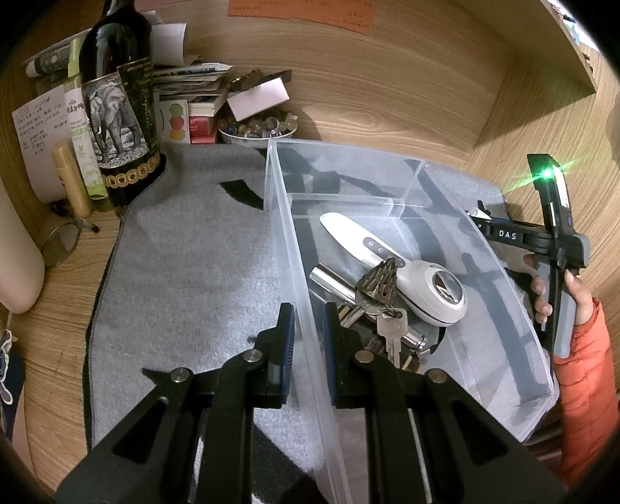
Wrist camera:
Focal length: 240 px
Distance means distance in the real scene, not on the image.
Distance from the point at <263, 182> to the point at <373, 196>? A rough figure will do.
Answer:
About 12 cm
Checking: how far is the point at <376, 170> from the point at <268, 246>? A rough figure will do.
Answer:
About 13 cm
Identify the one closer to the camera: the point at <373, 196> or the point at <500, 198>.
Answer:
The point at <373, 196>
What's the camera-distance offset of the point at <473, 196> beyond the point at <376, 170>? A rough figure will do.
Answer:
About 14 cm
